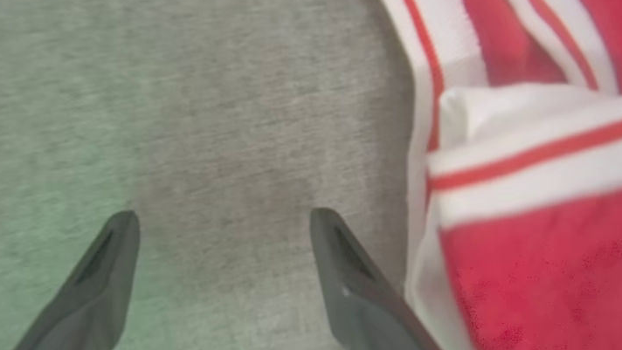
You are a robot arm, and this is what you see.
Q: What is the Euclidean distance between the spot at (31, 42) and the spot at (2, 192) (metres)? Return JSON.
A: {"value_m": 0.038}
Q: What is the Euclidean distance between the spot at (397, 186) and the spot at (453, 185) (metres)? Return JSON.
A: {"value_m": 0.025}
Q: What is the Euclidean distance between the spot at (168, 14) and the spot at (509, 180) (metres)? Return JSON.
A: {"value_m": 0.085}
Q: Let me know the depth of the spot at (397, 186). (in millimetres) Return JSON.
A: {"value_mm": 121}
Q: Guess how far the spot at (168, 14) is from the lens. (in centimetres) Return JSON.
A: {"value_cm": 9.7}
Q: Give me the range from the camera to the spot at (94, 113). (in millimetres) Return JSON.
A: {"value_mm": 96}
